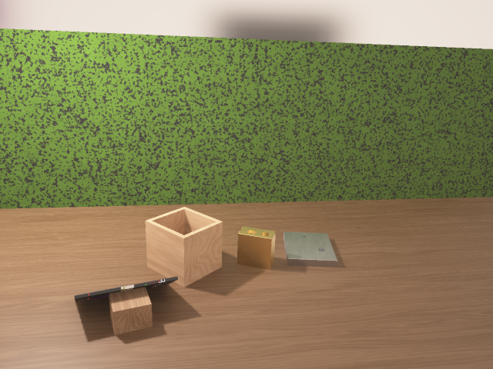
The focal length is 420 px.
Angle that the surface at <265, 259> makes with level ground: 90°
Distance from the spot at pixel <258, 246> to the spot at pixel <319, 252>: 128 mm
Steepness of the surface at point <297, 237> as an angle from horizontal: 0°
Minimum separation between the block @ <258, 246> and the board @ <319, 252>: 25 mm
